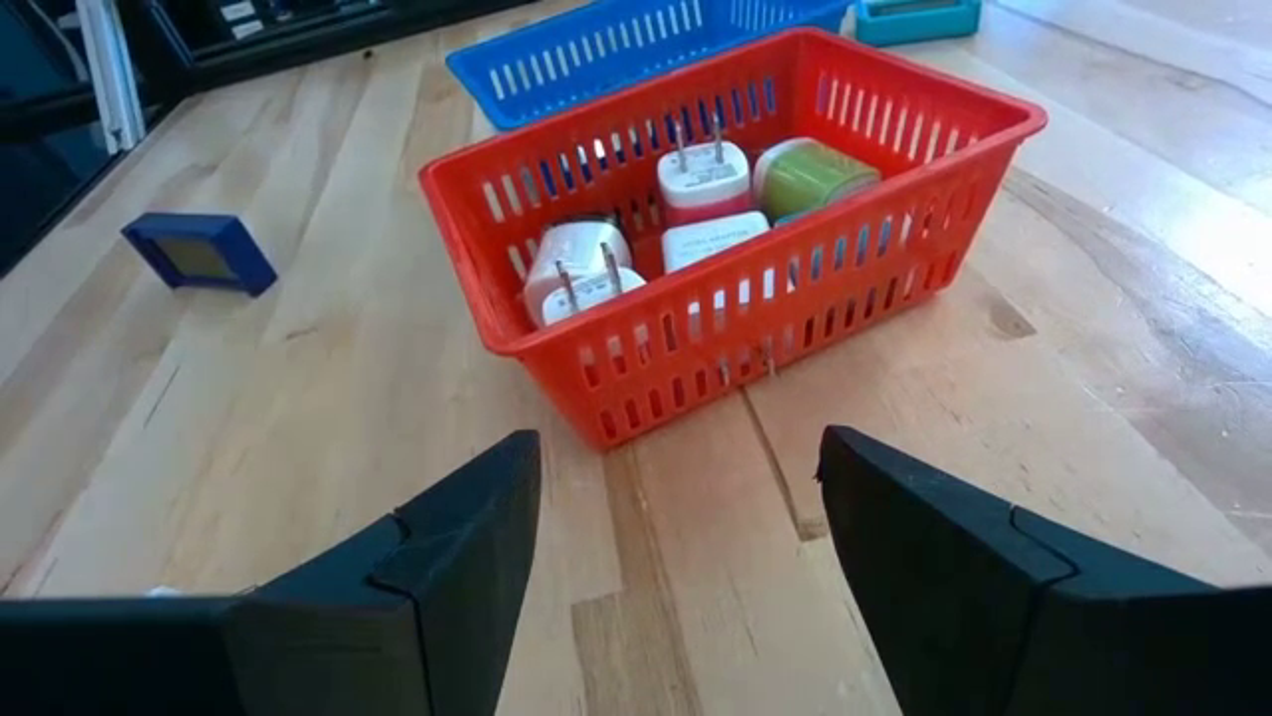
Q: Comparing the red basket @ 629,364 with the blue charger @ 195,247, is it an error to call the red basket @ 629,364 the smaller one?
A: yes
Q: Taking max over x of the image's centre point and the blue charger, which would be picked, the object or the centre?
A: the centre
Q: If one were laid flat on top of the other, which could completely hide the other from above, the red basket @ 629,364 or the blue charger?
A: the red basket
